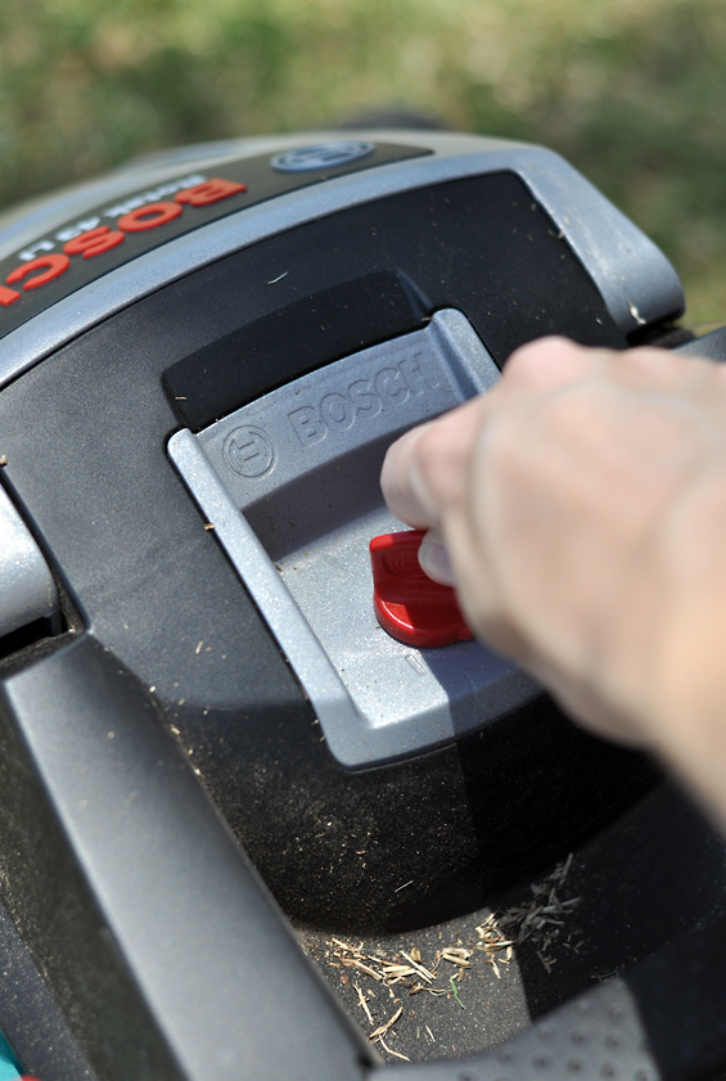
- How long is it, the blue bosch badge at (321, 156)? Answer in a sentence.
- That's around 1.5 inches.
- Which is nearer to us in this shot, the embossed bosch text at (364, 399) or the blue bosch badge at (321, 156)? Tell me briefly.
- Going with the embossed bosch text.
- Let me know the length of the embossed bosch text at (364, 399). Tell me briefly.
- around 1.9 inches
